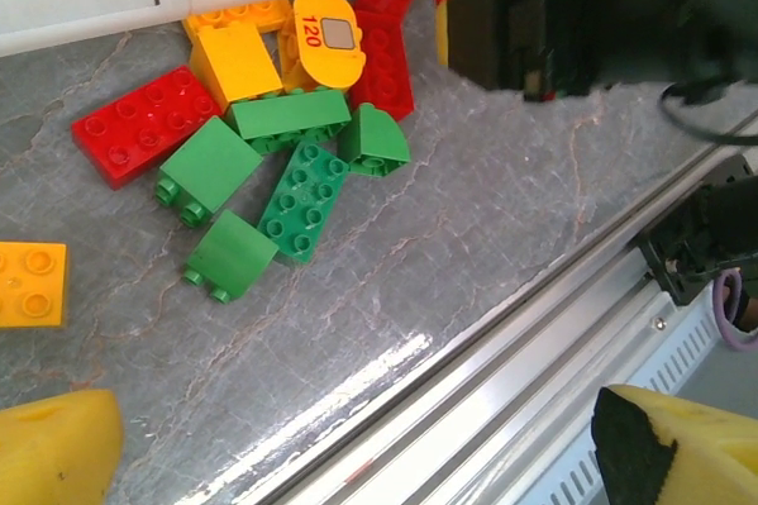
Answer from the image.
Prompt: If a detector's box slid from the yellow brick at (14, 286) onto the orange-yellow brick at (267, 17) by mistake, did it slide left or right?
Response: Right.

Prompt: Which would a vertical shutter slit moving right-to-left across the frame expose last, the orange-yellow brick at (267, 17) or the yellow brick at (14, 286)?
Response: The yellow brick.

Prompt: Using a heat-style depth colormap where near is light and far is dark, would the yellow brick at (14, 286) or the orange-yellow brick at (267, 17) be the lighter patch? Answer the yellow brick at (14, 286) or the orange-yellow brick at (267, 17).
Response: The yellow brick.

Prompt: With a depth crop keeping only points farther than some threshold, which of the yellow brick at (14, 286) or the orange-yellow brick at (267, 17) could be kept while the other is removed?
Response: The orange-yellow brick.

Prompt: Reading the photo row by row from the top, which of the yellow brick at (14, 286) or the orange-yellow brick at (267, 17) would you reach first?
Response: The orange-yellow brick.

